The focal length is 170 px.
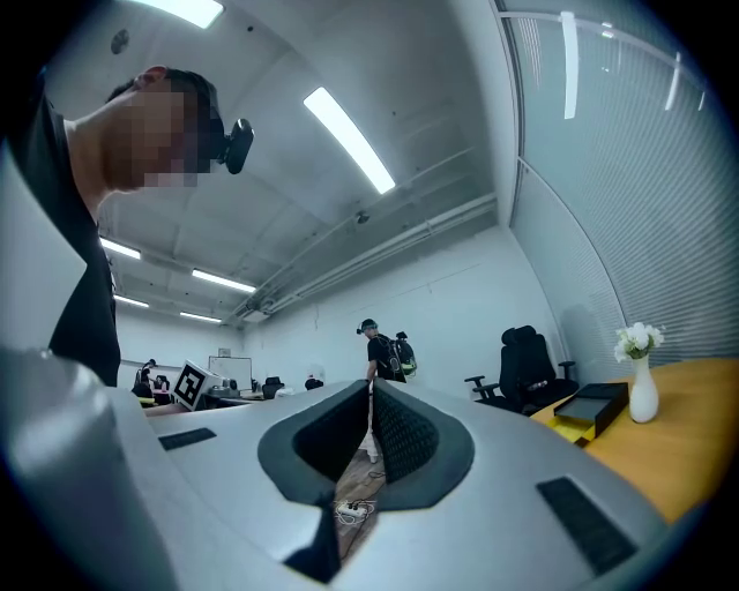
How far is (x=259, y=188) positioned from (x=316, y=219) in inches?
43.29

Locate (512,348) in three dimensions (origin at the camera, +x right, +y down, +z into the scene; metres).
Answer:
(1.453, 0.552, 1.467)

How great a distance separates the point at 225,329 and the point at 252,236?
4.330 m

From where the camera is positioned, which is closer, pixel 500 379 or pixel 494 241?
pixel 500 379

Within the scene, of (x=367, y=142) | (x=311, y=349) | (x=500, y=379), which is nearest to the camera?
(x=367, y=142)

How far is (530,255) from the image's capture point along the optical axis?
1.589m

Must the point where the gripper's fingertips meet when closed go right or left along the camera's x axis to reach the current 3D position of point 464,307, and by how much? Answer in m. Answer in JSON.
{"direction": "right", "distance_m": 1.283}

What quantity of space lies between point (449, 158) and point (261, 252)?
3698 millimetres

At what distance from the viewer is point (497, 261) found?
2091 mm

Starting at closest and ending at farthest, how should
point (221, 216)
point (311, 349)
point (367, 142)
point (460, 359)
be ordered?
point (367, 142), point (460, 359), point (221, 216), point (311, 349)

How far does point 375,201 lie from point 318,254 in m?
1.891

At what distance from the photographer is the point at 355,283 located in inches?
132.96

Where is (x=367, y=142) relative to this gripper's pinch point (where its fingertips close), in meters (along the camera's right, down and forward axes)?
(-0.019, -1.388, 1.143)

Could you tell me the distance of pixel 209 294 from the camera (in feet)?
12.683

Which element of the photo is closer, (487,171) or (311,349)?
(487,171)

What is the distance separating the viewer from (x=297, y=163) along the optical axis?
6.504ft

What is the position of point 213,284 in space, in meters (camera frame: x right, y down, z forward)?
(-4.012, -0.251, 3.554)

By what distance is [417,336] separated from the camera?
2459 millimetres

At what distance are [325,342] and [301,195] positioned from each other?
2697 millimetres

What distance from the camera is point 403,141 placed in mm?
1872

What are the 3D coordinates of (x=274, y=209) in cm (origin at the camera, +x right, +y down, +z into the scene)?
(-161.7, -142.5, 254.4)

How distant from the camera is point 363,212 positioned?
2.059m

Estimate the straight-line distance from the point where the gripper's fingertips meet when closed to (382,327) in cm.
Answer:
274.2

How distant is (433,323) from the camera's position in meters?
2.378

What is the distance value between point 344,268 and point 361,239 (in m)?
0.741

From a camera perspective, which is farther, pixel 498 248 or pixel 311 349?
pixel 311 349

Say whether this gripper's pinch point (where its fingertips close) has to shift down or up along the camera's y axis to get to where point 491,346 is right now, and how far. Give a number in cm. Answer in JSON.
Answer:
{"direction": "down", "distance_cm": 60.3}
